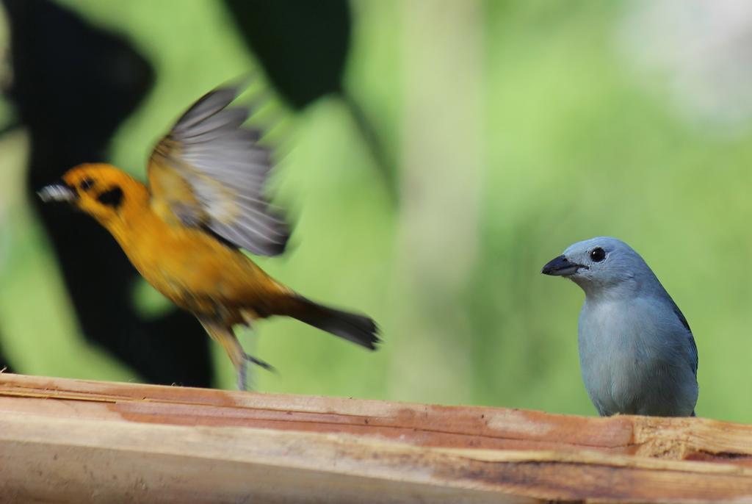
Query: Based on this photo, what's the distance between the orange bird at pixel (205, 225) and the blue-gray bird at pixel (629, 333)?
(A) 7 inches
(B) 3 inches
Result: A
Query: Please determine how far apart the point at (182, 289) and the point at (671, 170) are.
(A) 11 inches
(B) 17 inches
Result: A
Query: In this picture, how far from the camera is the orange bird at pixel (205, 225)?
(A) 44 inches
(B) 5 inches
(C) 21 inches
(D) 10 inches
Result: C
